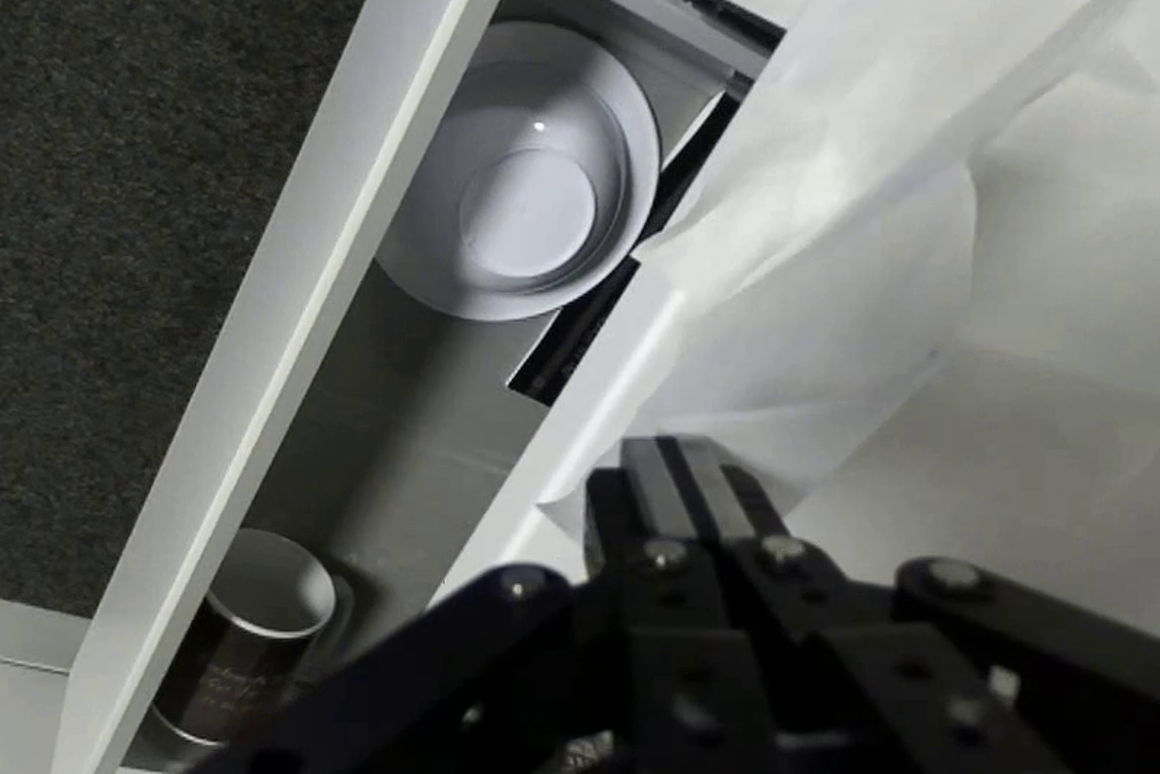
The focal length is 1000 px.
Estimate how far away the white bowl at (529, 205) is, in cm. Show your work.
Real size ~ 15.9 cm
Opposite edges: (470, 318), (603, 50)
Apparent size = sqrt((603 - 470)**2 + (318 - 50)**2) = 299 px
Distance = focal length * real size / apparent size = 1000 * 15.9 / 299 = 53.2 cm
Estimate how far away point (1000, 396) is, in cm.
41.6
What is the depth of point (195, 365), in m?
1.349
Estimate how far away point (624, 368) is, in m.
0.377
